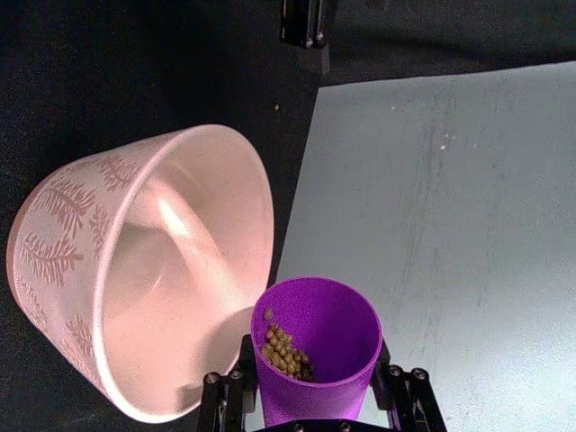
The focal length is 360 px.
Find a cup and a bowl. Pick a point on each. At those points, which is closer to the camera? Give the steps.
Cup: pixel (315, 342), depth ≈ 16.7 cm
Bowl: pixel (134, 270), depth ≈ 21.3 cm
Comparison: 16.7 < 21.3
Answer: cup
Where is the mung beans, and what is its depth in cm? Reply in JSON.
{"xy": [283, 354], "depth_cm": 16.2}
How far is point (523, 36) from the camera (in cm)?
65.0
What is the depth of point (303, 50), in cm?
21.5
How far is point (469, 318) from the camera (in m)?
0.638
